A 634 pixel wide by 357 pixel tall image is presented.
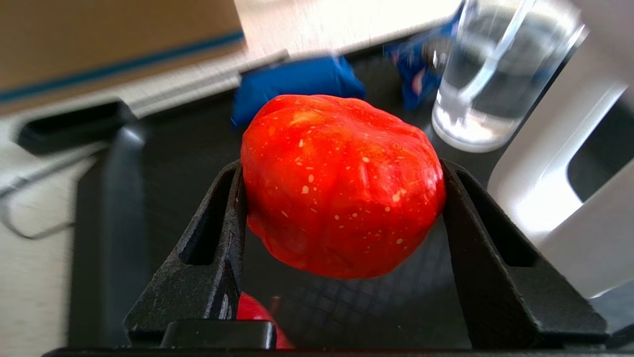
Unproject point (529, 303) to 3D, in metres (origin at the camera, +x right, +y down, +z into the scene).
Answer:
(0.045, 0.027, 0.068)

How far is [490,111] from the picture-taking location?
0.765 feet

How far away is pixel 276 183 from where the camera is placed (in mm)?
91

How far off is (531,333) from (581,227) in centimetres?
12.6

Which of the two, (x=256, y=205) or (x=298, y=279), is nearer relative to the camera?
(x=256, y=205)

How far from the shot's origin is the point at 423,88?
282 millimetres

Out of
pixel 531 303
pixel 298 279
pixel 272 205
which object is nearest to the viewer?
pixel 531 303

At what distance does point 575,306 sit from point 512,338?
0.048 ft

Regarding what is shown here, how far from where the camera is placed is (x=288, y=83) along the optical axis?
0.27m

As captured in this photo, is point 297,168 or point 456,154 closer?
point 297,168

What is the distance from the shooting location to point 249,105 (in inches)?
10.63

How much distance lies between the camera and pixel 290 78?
10.75 inches

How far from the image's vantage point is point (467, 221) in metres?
0.09

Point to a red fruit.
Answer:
(342, 183)

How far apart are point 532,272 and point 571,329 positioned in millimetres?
14

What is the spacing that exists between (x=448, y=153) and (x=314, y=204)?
21.3 cm

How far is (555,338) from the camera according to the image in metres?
0.06

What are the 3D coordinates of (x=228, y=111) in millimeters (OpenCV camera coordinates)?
(-87, -63, 307)
